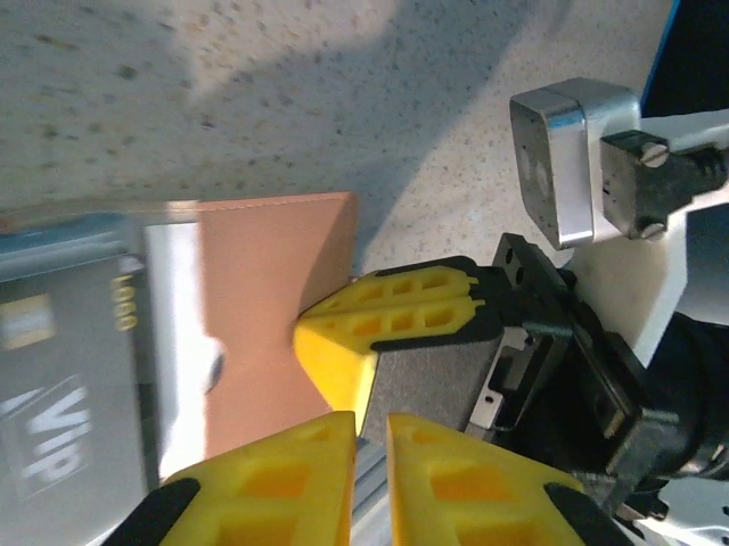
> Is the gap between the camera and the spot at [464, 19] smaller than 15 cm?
No
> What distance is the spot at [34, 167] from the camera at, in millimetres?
~101 mm
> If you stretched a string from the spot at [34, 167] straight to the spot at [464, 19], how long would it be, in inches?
~7.1 in
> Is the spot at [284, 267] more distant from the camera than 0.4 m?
No
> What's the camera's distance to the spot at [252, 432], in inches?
~6.7 in
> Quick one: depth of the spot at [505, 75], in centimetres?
~24.6 cm
